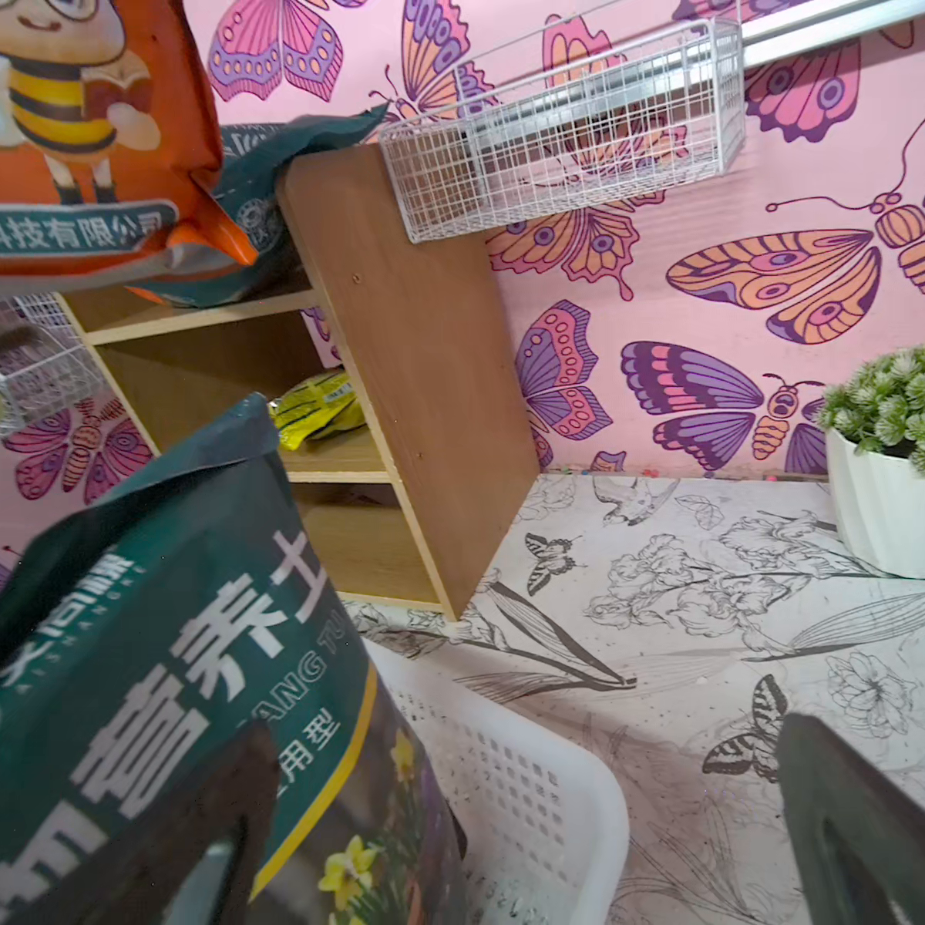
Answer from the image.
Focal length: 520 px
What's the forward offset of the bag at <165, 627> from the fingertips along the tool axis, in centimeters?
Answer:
6.4
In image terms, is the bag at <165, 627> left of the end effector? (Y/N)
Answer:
Y
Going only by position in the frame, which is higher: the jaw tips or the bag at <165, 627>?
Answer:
the bag at <165, 627>
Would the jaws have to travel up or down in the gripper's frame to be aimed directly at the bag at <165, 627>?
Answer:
down
